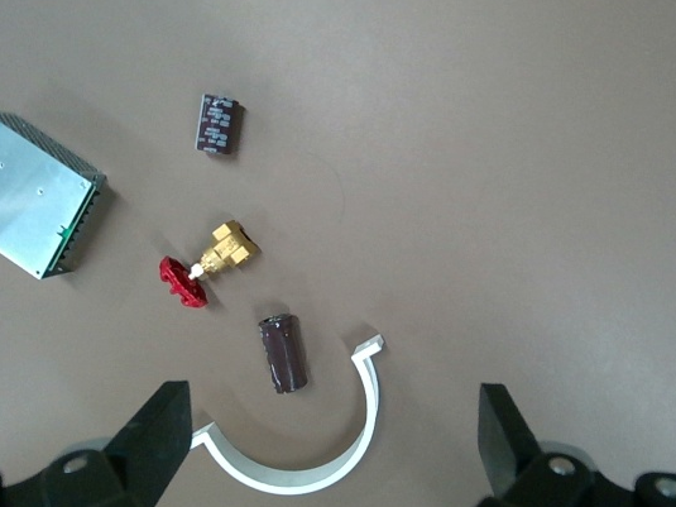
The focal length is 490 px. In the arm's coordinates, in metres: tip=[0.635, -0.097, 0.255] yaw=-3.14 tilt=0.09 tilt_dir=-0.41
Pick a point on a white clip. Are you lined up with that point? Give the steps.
White clip: pixel (344, 463)
Where the gripper would land: (380, 281)
Error right in the picture ≈ -0.032 m
Error up in the picture ≈ -0.155 m
Picture right, in the arm's axes = (cos(yaw), sin(yaw)) = (cos(-3.14), sin(-3.14)) = (-1.000, -0.002)
Picture up, in the arm's axes = (-sin(yaw), cos(yaw)) = (0.002, -1.000)
Move = error right × picture right + error up × picture up = -0.032 × (-1.000, -0.002) + (-0.155) × (0.002, -1.000) = (0.032, 0.155) m
Target = tip + move = (0.635, -0.097) + (0.032, 0.155) = (0.667, 0.058) m
Distance to move = √(0.032² + 0.155²) = 0.158 m
Lined up (within 0.02 m)? 0.158 ≥ 0.02, so no
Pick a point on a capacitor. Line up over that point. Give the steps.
Capacitor: pixel (283, 353)
Where the gripper would land: (380, 281)
Error right in the picture ≈ -0.081 m
Error up in the picture ≈ -0.058 m
Picture right, in the arm's axes = (cos(yaw), sin(yaw)) = (cos(-3.14), sin(-3.14)) = (-1.000, -0.002)
Picture up, in the arm's axes = (-sin(yaw), cos(yaw)) = (0.002, -1.000)
Move = error right × picture right + error up × picture up = -0.081 × (-1.000, -0.002) + (-0.058) × (0.002, -1.000) = (0.081, 0.058) m
Target = tip + move = (0.635, -0.097) + (0.081, 0.058) = (0.716, -0.039) m
Distance to move = √(0.081² + 0.058²) = 0.100 m
Lined up before moving (within 0.02 m)? 0.100 ≥ 0.02, so no
